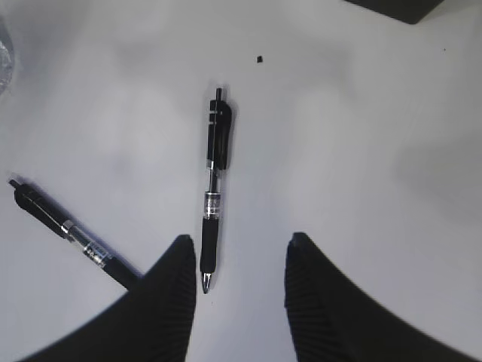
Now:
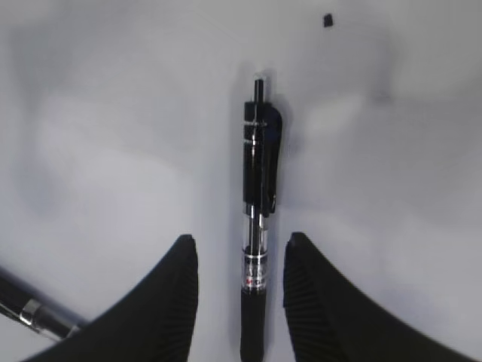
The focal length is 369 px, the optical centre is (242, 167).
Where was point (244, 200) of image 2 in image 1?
[207, 158]
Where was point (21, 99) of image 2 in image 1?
[84, 96]
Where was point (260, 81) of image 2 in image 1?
[220, 89]
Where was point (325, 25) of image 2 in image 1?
[258, 61]
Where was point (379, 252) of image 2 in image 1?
[291, 199]
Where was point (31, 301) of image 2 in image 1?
[68, 220]
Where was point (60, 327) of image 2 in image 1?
[84, 240]
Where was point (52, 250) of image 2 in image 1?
[87, 189]
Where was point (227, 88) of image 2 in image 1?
[202, 94]
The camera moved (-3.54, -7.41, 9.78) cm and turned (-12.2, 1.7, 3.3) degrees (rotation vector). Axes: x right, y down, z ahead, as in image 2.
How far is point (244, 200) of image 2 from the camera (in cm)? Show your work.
Match in image 1: (207, 158)
Lens distortion: small
Corrected for the turn = (207, 158) rotated by (12.2, -1.7, -3.3) degrees = (192, 80)
Shift in y = 80 − 200 = -120 px
Pixels from centre = 80 − 167 = -87 px
Depth = (focal length × move down − pixels from centre × move ahead) ÷ shift = (369 × (-7.41) − (-87) × 9.78) ÷ (-120) = (-2734.29 − (-850.86)) ÷ (-120) = -1883.43 ÷ (-120) = 15.7 cm
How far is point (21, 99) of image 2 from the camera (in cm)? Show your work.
Match in image 1: (84, 96)
Lens distortion: small
Corrected for the turn = (84, 96) rotated by (12.2, -1.7, -3.3) degrees = (53, 19)
Shift in y = 19 − 99 = -80 px
Pixels from centre = 19 − 167 = -148 px
Depth = (focal length × move down − pixels from centre × move ahead) ÷ shift = (369 × (-7.41) − (-148) × 9.78) ÷ (-80) = (-2734.29 − (-1447.44)) ÷ (-80) = -1286.85 ÷ (-80) = 16.1 cm
